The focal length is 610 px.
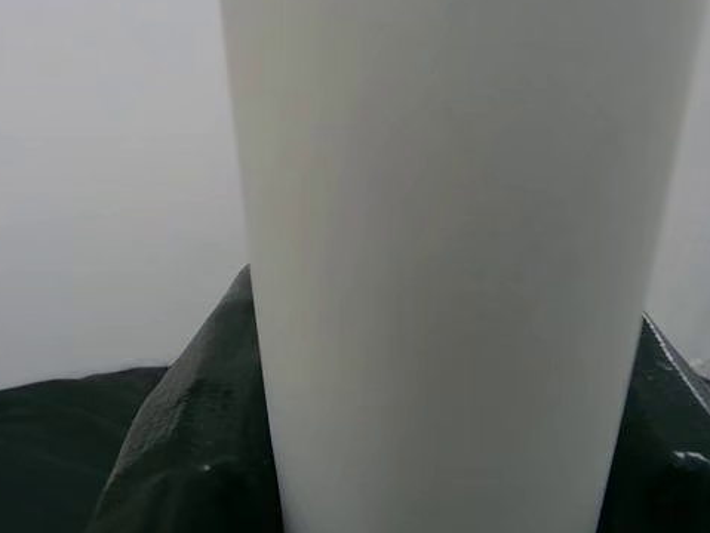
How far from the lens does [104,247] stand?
1.759ft

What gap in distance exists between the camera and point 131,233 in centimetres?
54.4

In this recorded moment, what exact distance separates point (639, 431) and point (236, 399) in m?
0.04

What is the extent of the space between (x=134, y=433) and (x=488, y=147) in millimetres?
44

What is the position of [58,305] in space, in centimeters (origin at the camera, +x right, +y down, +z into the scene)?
(-25.8, 3.4, 53.0)

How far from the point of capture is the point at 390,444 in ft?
0.18

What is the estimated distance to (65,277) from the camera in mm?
526

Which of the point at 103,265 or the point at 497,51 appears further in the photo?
the point at 103,265

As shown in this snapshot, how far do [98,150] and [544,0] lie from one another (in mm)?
520

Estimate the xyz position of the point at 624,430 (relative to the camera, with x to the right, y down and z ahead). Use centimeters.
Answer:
(2.6, 1.6, 5.9)

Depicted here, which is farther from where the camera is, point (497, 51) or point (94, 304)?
point (94, 304)

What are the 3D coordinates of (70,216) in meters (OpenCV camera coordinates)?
(-0.240, -0.042, 0.511)

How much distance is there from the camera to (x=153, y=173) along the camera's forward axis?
0.54 meters

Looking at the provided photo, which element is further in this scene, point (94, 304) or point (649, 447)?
point (94, 304)

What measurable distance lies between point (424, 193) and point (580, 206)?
14mm

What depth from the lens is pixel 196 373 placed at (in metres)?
0.07

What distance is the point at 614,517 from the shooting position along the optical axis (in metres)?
0.06

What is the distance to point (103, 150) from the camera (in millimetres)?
507

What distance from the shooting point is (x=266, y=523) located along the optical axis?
62 millimetres

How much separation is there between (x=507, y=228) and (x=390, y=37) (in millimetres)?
19

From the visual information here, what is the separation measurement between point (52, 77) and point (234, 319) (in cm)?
47.9
